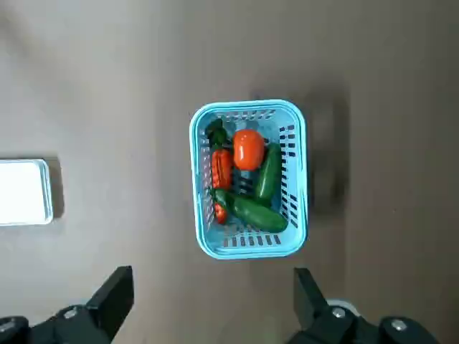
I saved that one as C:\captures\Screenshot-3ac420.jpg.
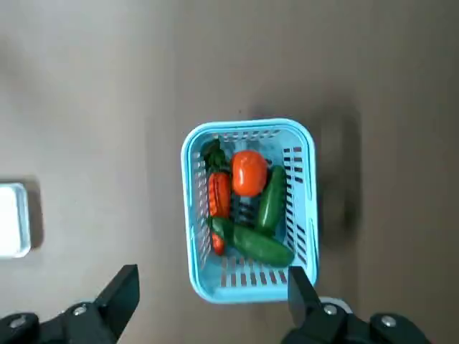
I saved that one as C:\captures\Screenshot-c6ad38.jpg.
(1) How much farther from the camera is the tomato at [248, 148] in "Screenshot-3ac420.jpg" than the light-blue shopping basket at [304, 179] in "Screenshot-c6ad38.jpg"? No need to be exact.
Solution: 5in
